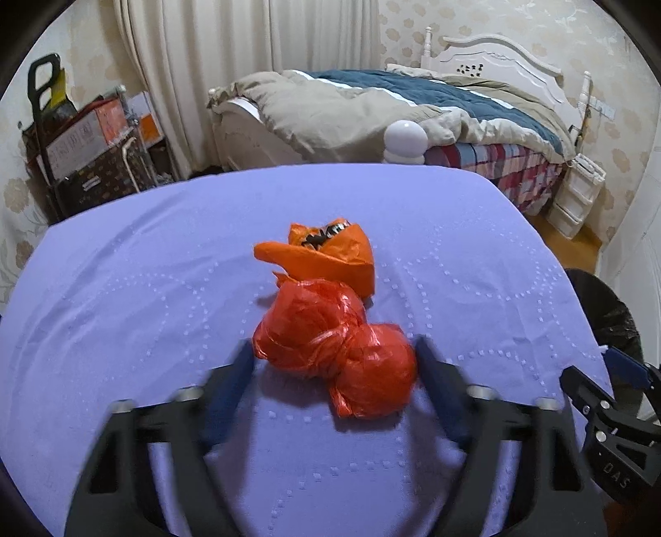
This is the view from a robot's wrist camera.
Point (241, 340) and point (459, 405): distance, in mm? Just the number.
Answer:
117
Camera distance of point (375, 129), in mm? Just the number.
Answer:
323
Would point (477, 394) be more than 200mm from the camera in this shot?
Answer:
no
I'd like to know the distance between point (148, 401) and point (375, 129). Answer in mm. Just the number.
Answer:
400
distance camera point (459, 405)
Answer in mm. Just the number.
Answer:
65
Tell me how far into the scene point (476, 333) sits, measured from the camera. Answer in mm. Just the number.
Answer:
134
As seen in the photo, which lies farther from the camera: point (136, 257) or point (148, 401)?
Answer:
point (136, 257)
